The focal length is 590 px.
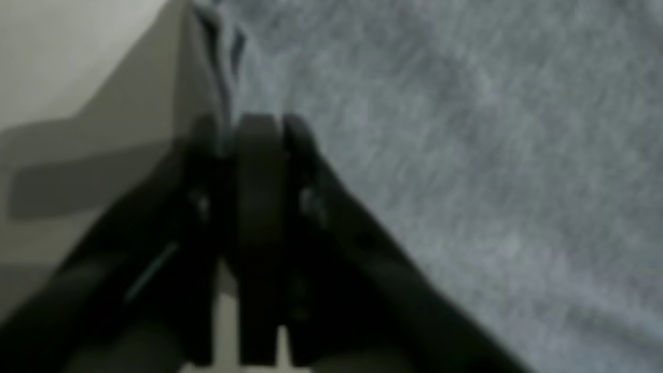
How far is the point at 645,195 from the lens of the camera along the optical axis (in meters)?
0.23

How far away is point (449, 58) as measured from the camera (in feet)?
0.56

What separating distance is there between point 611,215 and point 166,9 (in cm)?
17.0

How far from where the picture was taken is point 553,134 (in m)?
0.20

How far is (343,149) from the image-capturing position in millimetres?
158

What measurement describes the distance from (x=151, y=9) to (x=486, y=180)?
0.11m

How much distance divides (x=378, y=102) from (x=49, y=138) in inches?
3.36

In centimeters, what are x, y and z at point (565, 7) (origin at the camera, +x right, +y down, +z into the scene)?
(7.1, -5.6, 19.1)

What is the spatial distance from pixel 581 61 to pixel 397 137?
75mm

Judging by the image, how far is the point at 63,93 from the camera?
0.399ft

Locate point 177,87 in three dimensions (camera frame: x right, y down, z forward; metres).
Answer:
(-0.037, -0.023, 0.134)

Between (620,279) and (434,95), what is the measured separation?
0.366 feet

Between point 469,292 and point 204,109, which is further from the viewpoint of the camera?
point 469,292

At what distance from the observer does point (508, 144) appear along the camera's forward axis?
0.619 feet

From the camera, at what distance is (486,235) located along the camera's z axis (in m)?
0.19

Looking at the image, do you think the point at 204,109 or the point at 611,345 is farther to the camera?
the point at 611,345

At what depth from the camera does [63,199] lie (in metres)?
0.13

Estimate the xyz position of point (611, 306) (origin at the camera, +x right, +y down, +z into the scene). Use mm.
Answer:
(99, 43, 230)

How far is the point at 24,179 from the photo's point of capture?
0.12 m
